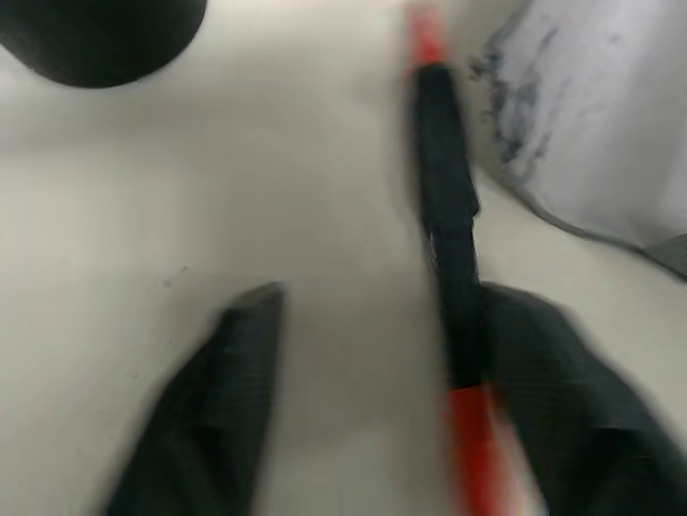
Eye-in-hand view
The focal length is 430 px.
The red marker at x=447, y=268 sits 99 mm from the camera.
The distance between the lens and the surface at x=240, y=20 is 121 mm.
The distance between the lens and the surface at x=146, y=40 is 109 mm.
